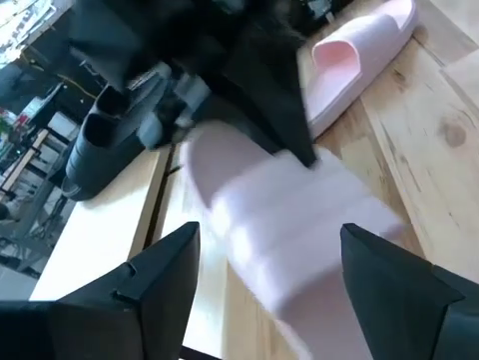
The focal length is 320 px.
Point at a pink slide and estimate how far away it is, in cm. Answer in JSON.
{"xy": [355, 53], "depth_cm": 42.4}
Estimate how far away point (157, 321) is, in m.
0.07
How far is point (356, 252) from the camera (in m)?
0.09
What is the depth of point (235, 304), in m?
0.38
